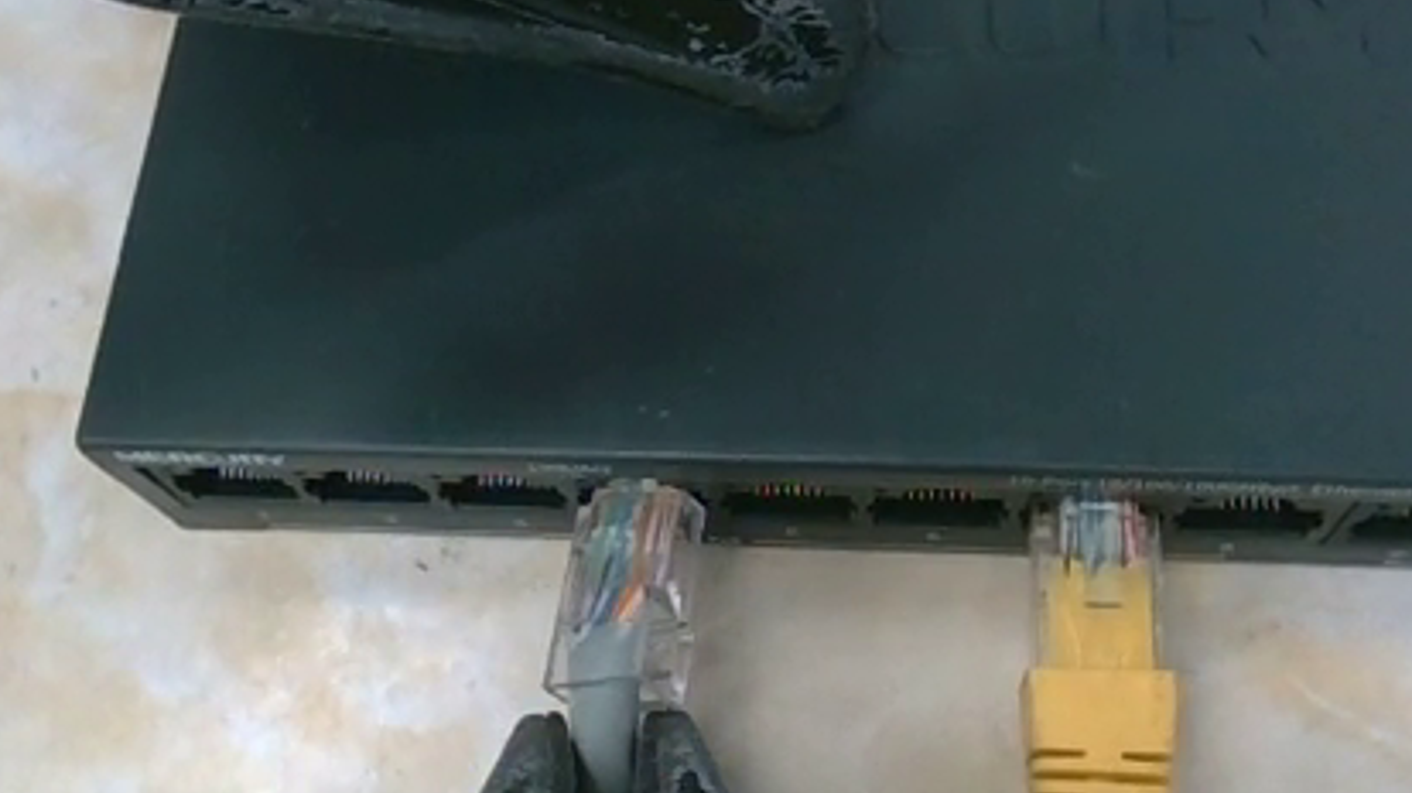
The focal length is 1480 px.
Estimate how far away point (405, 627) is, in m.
0.162
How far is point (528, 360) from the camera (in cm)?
14.5
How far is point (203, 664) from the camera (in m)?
0.163
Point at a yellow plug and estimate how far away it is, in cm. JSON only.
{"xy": [1099, 688], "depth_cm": 13.6}
